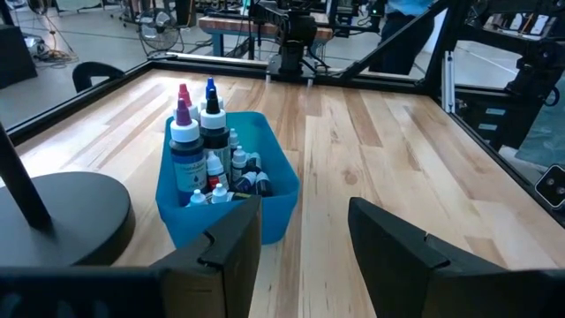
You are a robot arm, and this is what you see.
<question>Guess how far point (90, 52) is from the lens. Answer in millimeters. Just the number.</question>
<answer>3383</answer>
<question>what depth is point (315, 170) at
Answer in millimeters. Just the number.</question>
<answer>411</answer>
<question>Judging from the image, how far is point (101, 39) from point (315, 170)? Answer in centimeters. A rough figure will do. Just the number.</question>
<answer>471</answer>
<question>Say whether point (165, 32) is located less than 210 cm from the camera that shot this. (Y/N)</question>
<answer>N.</answer>
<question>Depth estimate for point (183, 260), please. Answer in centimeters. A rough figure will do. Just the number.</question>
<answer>6</answer>
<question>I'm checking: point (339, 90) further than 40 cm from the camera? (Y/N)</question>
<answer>Y.</answer>
